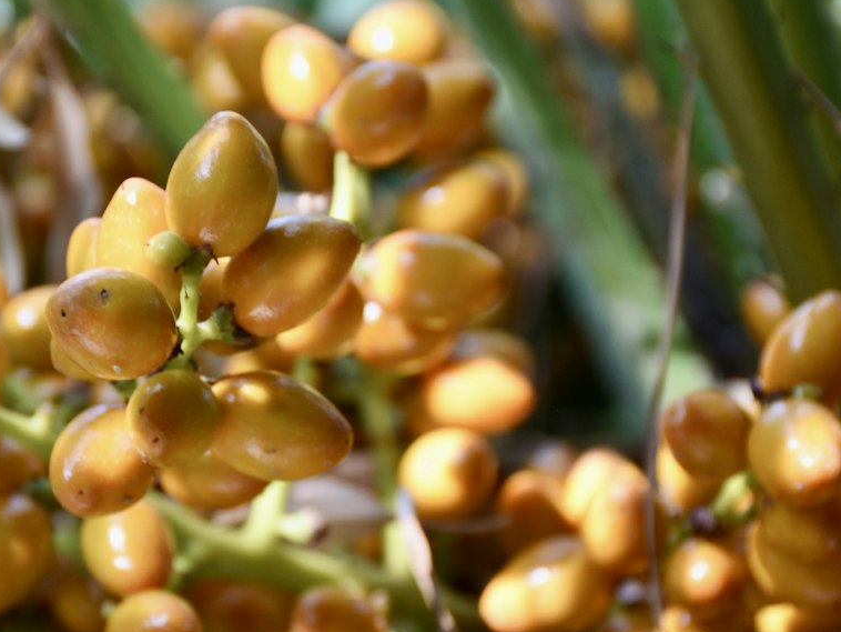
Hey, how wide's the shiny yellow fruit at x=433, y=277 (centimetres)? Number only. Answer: 1.3
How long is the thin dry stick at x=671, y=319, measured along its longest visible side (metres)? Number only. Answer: 0.080
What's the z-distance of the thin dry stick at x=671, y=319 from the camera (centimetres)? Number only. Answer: 31.2
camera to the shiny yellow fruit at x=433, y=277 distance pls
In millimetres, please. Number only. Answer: 317
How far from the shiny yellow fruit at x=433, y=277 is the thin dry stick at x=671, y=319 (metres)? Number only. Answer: 0.034
